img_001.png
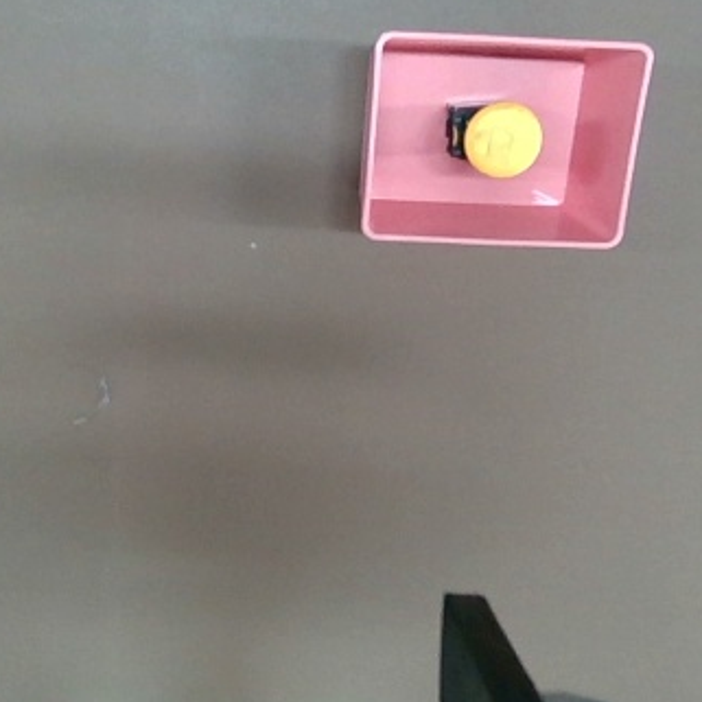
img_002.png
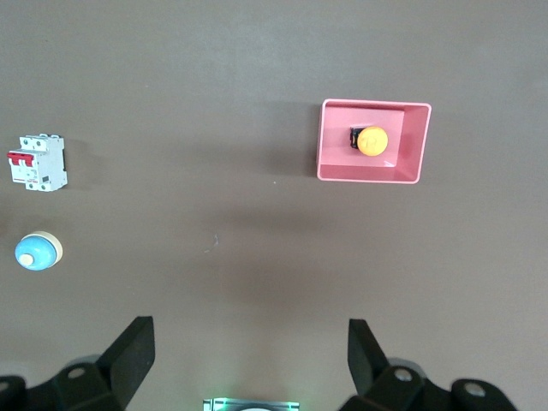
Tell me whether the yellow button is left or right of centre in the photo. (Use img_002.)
right
